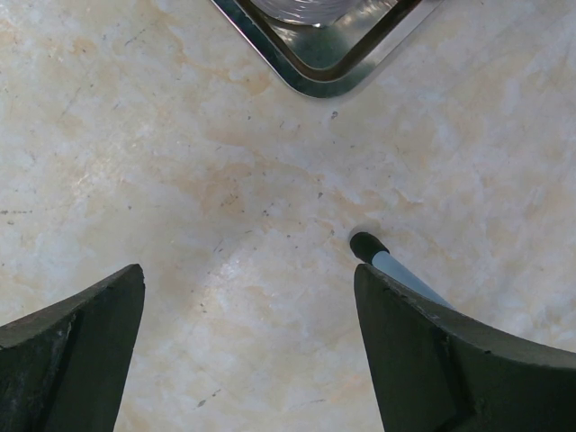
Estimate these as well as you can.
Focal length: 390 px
> Pixel (320, 111) vs pixel (426, 389), which is nearer the lens?
pixel (426, 389)
> Identify the one closer to the camera: pixel (36, 329) or pixel (409, 24).
pixel (36, 329)
> Of pixel (479, 376) and pixel (7, 113), which lies nearer to the camera?
pixel (479, 376)
> Let me know the depth of pixel (38, 409). (Unit: cm) Leave out the unit.
7.0
